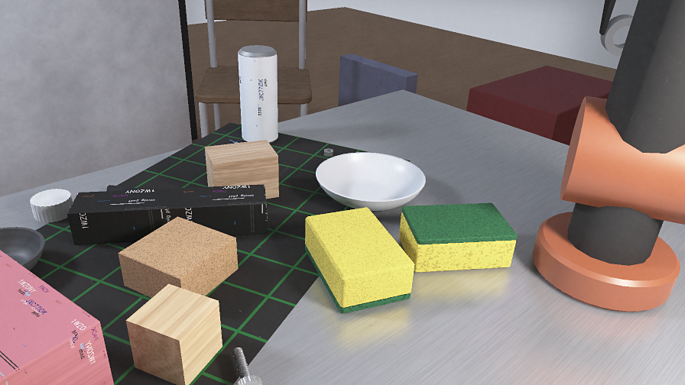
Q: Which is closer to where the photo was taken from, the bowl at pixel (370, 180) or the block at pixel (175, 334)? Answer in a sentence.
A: The block sits closer.
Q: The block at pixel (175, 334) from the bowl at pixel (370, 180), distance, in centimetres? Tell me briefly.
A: roughly 36.7 centimetres
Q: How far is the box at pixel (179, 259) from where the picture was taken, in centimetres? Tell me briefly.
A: 46.7 centimetres or so.
